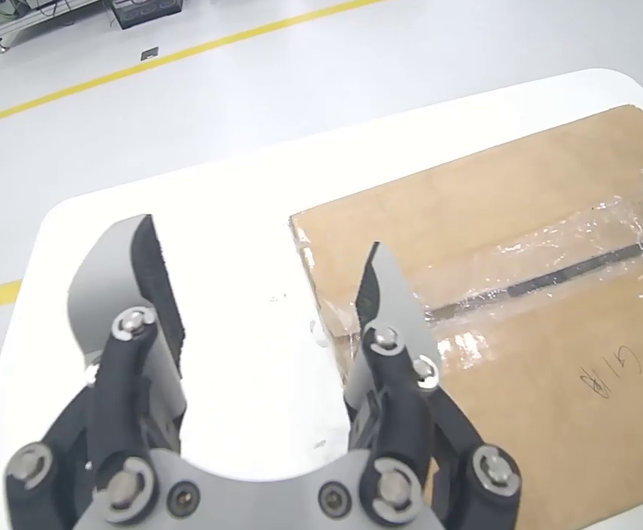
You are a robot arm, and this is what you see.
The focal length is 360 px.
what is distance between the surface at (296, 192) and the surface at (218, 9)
2.41m

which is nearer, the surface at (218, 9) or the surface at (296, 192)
the surface at (296, 192)

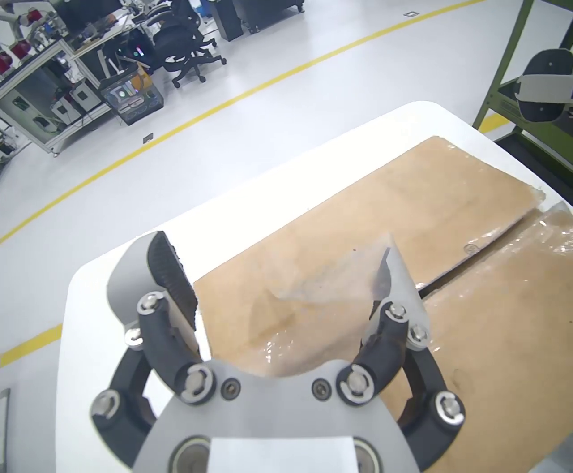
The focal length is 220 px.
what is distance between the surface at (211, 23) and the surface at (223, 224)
4.53m

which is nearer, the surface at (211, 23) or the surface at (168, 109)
the surface at (168, 109)

